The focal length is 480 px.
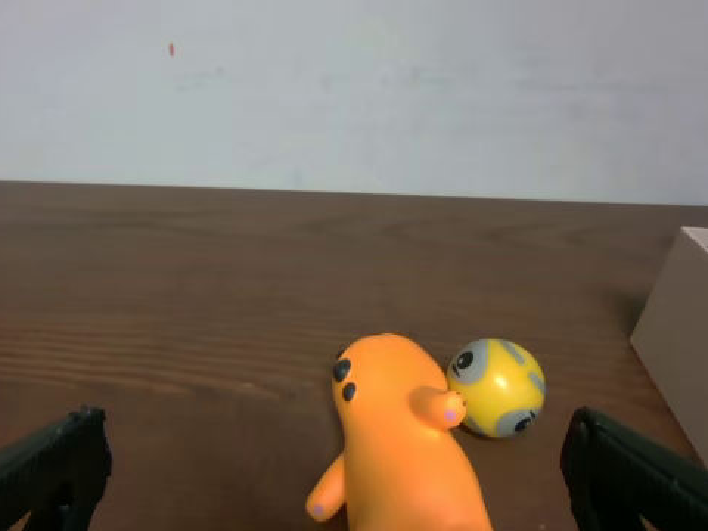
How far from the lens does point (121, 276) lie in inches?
16.71

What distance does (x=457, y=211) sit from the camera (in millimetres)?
582

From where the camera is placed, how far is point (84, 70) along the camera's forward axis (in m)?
0.526

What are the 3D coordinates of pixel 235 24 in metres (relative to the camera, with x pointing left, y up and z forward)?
(0.129, 0.260, 0.508)

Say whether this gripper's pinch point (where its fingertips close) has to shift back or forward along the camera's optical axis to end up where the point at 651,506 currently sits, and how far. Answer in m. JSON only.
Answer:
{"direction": "back", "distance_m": 0.019}

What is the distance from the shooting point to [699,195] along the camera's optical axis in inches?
24.81

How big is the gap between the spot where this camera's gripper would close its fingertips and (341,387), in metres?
0.172

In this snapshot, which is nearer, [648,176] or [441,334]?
[441,334]

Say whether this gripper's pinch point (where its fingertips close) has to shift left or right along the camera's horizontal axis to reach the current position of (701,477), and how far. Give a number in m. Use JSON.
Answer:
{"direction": "right", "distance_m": 0.055}

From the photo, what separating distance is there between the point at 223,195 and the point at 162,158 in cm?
9.0

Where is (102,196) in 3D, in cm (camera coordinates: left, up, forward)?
(30.7, 8.4, 56.6)

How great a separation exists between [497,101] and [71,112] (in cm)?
50.2

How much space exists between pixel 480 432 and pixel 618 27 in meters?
0.467

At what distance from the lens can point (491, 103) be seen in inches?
22.06

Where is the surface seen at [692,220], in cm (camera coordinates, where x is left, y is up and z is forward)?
(-41.0, 5.5, 59.9)

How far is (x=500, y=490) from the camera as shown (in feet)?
0.892

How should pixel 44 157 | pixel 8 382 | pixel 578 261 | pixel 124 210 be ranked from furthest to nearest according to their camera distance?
pixel 44 157 → pixel 124 210 → pixel 578 261 → pixel 8 382

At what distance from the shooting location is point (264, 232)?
0.512 m

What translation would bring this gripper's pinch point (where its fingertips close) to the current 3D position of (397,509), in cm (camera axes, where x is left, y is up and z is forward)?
(-2.4, -6.8, 10.5)

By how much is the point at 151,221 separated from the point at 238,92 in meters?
0.179

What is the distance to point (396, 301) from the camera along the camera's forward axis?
41.7 cm

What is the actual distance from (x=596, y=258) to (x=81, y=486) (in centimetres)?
51.5

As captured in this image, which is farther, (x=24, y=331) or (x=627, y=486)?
(x=24, y=331)

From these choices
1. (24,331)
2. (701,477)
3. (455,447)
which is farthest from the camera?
(24,331)

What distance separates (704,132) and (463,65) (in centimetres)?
30.4

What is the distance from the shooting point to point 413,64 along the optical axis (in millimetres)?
535
